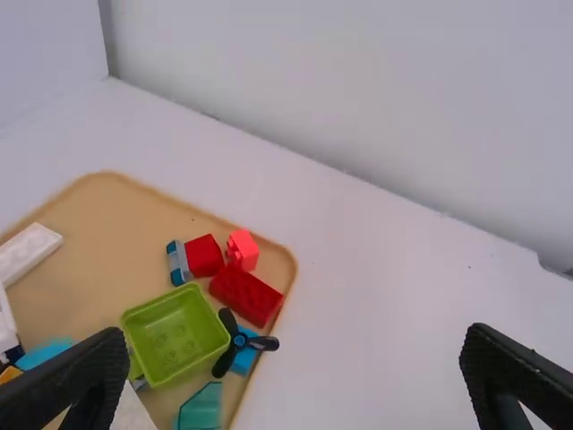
The picture puts the black propeller located at (238, 342) at a depth of 29 cm.
The difference in camera distance, point (230, 190) minus the green block located at (175, 333), is 16 cm.
Point (416, 298) and the black propeller located at (238, 342) sit about 22 cm from each other.
For point (333, 157) versus point (91, 401), closer to the camera is point (91, 401).
Measured point to point, point (91, 401) and the green block located at (175, 333) are 22 cm apart.
